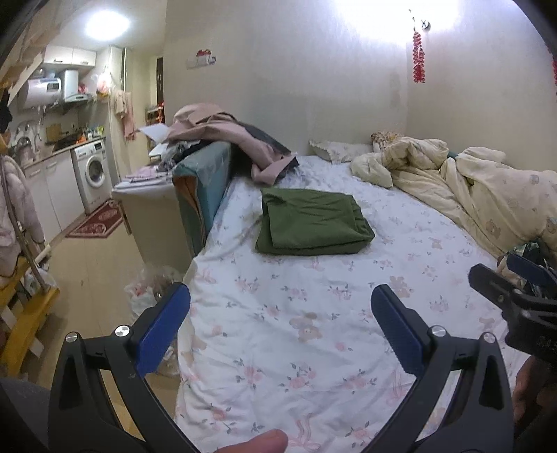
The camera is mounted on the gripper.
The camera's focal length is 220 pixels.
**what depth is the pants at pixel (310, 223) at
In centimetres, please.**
Somewhere near 55.2 centimetres.

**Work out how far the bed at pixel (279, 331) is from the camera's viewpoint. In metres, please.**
0.322 metres.

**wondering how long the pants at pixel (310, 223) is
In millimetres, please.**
I make the pants at pixel (310, 223) about 308 millimetres.

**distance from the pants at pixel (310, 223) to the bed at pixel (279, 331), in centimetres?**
approx 30.2 centimetres

